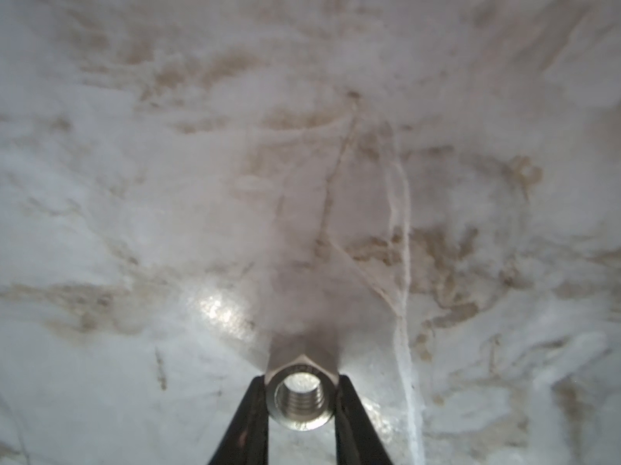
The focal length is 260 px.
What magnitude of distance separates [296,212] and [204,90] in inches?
1.82

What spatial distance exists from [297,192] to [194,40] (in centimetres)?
5.3

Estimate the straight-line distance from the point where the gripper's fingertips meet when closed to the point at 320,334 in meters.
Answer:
0.021

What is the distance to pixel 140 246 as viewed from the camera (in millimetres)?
93

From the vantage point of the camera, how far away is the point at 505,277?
0.094 meters

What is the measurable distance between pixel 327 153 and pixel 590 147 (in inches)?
3.28

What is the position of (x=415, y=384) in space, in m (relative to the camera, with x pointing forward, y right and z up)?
(0.103, 0.042, -0.057)

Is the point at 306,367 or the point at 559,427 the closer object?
the point at 306,367

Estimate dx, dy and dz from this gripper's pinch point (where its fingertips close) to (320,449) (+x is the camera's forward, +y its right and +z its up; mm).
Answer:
(17, 7, -33)

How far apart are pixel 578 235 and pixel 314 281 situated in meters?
0.092

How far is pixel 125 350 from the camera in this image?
0.101m

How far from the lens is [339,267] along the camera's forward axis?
9.4 cm

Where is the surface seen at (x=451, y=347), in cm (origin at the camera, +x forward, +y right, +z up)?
(10.0, 5.4, -4.1)

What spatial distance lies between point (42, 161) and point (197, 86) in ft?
0.195

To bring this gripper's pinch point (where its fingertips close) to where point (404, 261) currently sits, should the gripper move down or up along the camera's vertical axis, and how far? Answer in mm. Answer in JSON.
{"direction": "up", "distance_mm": 45}

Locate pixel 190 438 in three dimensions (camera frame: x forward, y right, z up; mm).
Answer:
(108, -52, -84)

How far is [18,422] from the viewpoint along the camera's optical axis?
4.24 inches

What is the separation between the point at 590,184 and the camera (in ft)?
0.290

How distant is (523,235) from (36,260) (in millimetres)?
175

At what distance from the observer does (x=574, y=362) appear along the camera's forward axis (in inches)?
3.96

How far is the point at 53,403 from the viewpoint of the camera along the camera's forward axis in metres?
0.106

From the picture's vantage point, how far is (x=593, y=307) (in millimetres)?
96

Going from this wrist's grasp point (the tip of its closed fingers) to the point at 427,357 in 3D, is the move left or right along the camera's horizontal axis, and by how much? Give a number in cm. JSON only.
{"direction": "right", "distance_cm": 4.9}

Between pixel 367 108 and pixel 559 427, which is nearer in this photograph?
pixel 367 108
